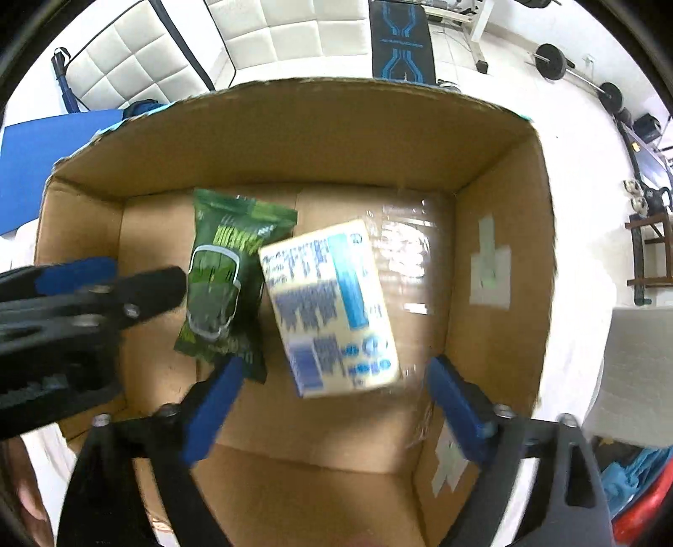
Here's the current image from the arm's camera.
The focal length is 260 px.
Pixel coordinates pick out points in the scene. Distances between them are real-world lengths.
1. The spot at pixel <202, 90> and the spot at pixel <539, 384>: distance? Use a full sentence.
Measured point to point, the spot at pixel <202, 90> and the spot at pixel <539, 384> are 862 mm apart.
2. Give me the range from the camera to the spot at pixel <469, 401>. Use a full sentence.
Looking through the camera, the spot at pixel <469, 401> is about 73 mm away.
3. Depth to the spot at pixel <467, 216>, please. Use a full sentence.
Seen from the camera, the spot at pixel <467, 216> lies at a depth of 166 mm.
